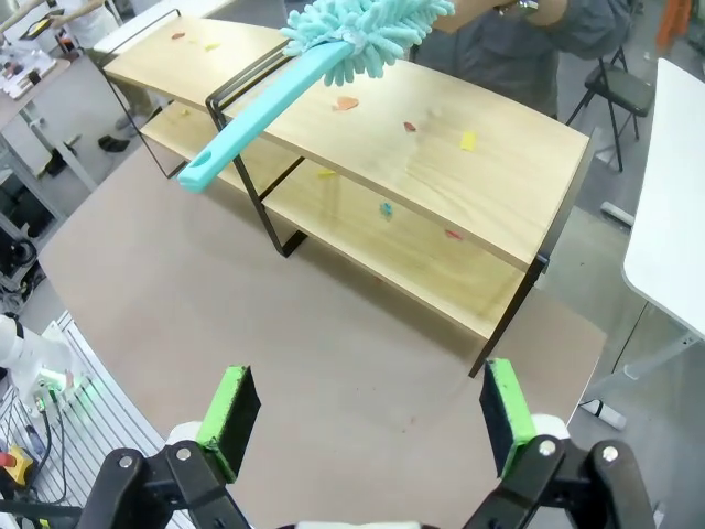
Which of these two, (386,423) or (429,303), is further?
(386,423)

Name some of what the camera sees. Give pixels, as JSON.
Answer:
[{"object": "teal duster", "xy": [312, 68]}]

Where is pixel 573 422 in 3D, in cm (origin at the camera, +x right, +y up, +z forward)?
(87.4, -59.8, 131.5)

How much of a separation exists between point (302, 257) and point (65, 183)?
8.227 feet

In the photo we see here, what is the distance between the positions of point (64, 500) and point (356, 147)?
997 mm

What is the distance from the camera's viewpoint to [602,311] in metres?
1.49

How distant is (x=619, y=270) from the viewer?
157.6cm

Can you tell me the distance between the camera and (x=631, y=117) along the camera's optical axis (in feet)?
6.63

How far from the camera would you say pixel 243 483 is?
55.2 cm

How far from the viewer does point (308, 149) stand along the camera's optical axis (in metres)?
0.40

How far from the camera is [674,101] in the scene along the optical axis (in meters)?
0.91

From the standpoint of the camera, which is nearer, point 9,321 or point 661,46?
point 9,321

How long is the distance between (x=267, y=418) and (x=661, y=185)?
1.01m

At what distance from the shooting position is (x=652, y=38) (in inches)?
94.64

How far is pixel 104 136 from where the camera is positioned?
242.1 cm

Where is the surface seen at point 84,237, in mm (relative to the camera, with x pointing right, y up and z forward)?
(-669, 83, 839)

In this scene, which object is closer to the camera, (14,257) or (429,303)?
(429,303)

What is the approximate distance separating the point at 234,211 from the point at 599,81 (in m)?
1.98
